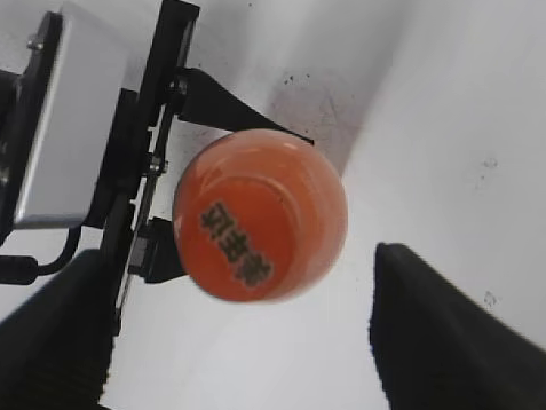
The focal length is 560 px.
If I'm looking through this camera, how far away is the spot at (418, 80) in millimetres? Just the number.
370
If I'm looking through this camera, how far away is the spot at (160, 309) in millimetres? Just the number.
406
If I'm looking through this camera, how far away is the spot at (77, 22) in millimetres? Just the number.
179
If I'm looking through this camera, how far away is the spot at (287, 304) in millimetres? Just the number.
395
If I'm looking through this camera, how far away is the spot at (124, 136) in millimetres? Just the number.
249
If I'm looking through this camera, how far away is the spot at (12, 174) in millimetres? Just the number.
183
From the spot at (12, 174), how far is the spot at (77, 22) in millimetres? Just the number.
55
How far does the spot at (259, 336) lie from the point of view of this shot in millimetres? Just the number.
400
